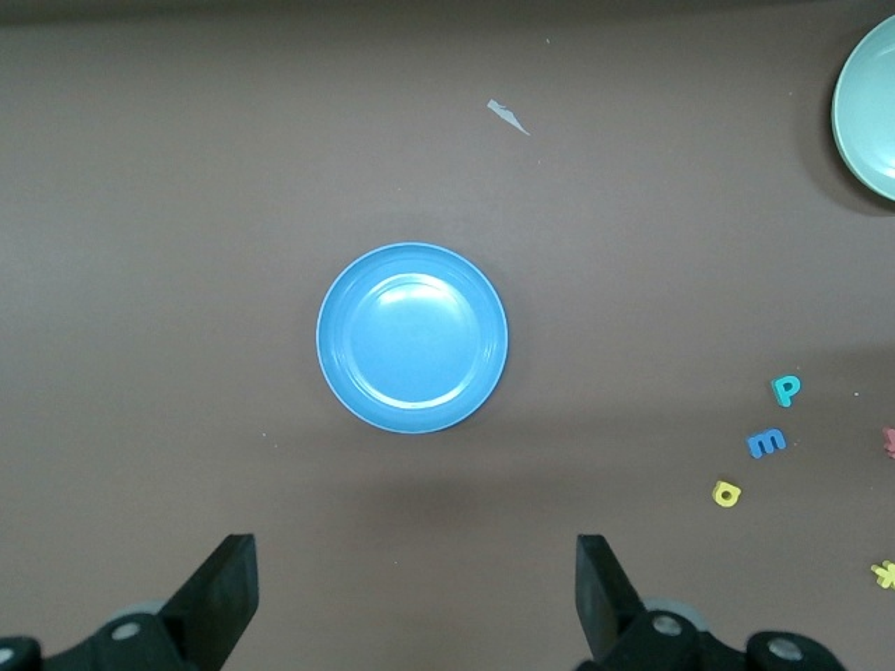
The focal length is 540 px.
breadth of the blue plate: 19.8 cm
